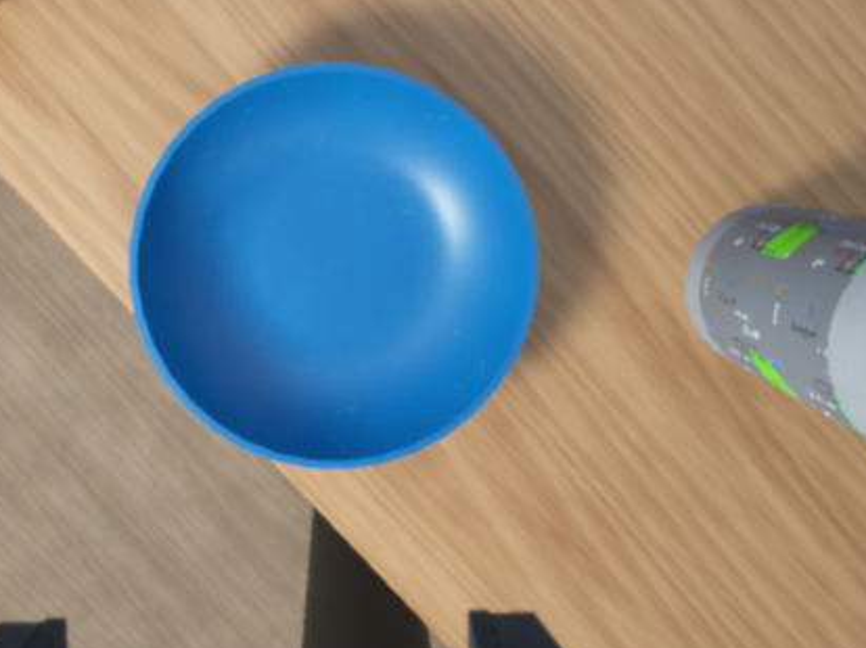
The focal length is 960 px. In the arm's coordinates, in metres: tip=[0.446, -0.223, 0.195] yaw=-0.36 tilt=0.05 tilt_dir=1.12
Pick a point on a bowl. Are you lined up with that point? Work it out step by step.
Bowl: pixel (333, 266)
Going straight down, the gripper lands at: (321, 280)
Gap right in the picture ≈ 0.005 m
Gap up in the picture ≈ 0.005 m
Picture right, in the arm's axes = (cos(yaw), sin(yaw)) = (cos(-0.36), sin(-0.36)) = (0.936, -0.352)
Picture up, in the arm's axes = (-sin(yaw), cos(yaw)) = (0.352, 0.936)
Move = gap right × picture right + gap up × picture up = 0.005 × (0.936, -0.352) + 0.005 × (0.352, 0.936) = (0.006, 0.003) m
Goal = tip + move = (0.446, -0.223) + (0.006, 0.003) = (0.452, -0.220) m
Length of the move = √(0.006² + 0.003²) = 0.007 m
Lined up (within 0.02 m)? 0.007 < 0.02, so yes
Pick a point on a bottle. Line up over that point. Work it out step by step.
Bottle: pixel (821, 312)
Going straight down, the gripper lands at: (321, 280)
Gap right in the picture ≈ 0.140 m
Gap up in the picture ≈ 0.003 m
Picture right, in the arm's axes = (cos(yaw), sin(yaw)) = (cos(-0.36), sin(-0.36)) = (0.936, -0.352)
Picture up, in the arm's axes = (-sin(yaw), cos(yaw)) = (0.352, 0.936)
Move = gap right × picture right + gap up × picture up = 0.140 × (0.936, -0.352) + 0.003 × (0.352, 0.936) = (0.132, -0.046) m
Goal = tip + move = (0.446, -0.223) + (0.132, -0.046) = (0.578, -0.269) m
Length of the move = √(0.132² + (-0.046)²) = 0.140 m
Already lined up (within 0.02 m)? 0.140 ≥ 0.02, so no
